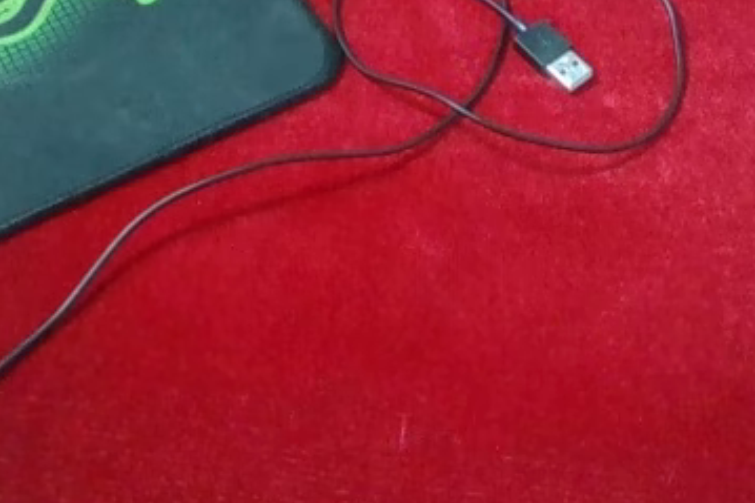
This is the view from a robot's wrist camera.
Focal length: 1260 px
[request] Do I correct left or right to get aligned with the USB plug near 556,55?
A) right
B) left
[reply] A) right
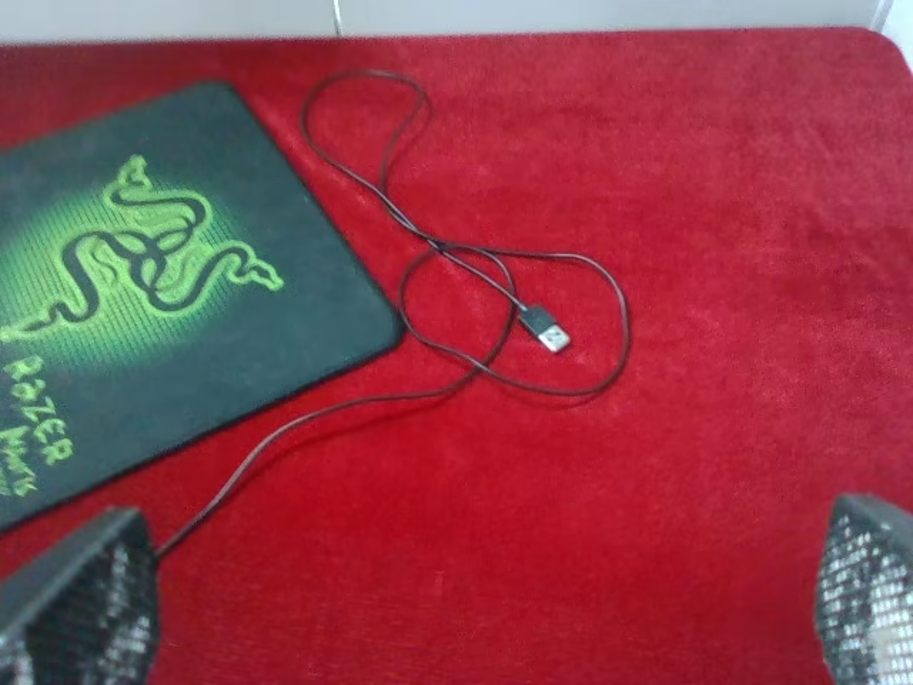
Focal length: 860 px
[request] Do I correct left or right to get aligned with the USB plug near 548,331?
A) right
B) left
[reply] A) right
